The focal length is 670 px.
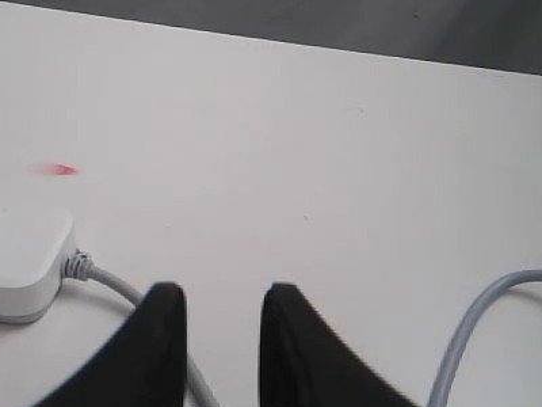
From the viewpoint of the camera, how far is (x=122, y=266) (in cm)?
39.2

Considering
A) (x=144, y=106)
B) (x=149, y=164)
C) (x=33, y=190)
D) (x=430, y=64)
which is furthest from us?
(x=430, y=64)

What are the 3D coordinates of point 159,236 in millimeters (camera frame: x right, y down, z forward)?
(-70, 21, 417)

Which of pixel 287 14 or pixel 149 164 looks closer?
pixel 149 164

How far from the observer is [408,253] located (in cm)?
43.2

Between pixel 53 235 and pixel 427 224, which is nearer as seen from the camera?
pixel 53 235

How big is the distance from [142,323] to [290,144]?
1.423ft

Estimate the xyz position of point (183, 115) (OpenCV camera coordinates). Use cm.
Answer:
(-7.2, -7.2, 54.7)

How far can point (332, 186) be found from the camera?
0.48 metres

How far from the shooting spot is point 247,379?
1.101 feet

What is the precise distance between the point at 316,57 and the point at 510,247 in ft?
0.99

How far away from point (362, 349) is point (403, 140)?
23.5 centimetres

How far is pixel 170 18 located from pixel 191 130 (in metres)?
0.78

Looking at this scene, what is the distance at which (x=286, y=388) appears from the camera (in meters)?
0.09

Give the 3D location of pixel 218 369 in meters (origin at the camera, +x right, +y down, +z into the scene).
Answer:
(-0.026, 0.083, 0.338)

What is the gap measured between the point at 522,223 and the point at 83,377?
0.43 m

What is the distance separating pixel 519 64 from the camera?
124.8cm

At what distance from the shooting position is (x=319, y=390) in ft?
0.27

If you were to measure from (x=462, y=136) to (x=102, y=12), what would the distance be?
891 mm

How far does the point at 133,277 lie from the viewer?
0.39 meters

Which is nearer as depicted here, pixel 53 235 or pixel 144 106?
pixel 53 235

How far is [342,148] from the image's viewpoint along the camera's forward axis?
20.79 inches

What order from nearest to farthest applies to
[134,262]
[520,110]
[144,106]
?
1. [134,262]
2. [144,106]
3. [520,110]
